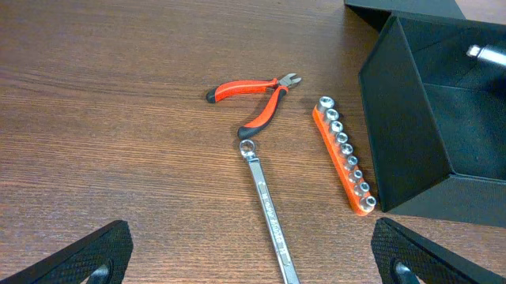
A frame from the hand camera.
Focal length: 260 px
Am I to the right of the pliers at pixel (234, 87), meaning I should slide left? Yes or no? yes
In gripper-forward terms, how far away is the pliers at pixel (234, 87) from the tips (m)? 0.204 m
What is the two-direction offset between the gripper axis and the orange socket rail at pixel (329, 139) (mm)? 75 mm to the right / 37 mm down
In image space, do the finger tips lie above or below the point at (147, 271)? above
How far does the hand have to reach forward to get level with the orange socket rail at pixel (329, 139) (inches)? 6.3 in
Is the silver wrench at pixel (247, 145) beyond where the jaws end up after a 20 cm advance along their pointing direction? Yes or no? no
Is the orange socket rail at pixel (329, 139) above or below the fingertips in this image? above
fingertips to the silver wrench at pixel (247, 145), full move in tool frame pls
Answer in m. 0.006 m to the left / 0.040 m down / 0.151 m forward
